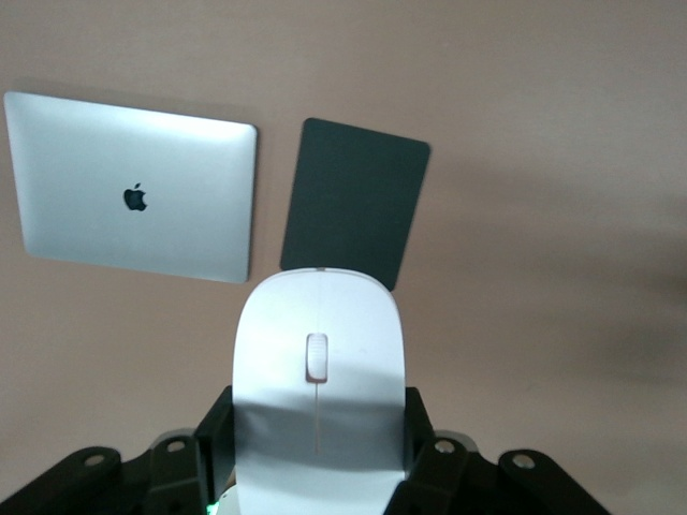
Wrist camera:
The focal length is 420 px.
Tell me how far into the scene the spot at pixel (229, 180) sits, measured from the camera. Roughly 20.8 in
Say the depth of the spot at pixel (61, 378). Roughly 25.0 in
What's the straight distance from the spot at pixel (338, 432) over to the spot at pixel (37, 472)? Roughly 32.3 in
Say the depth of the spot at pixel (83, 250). Roughly 22.2 in
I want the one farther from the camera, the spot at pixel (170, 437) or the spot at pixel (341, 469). The spot at pixel (341, 469)
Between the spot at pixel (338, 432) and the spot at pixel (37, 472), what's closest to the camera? The spot at pixel (338, 432)
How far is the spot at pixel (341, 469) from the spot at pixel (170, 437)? Roughly 2.2 in
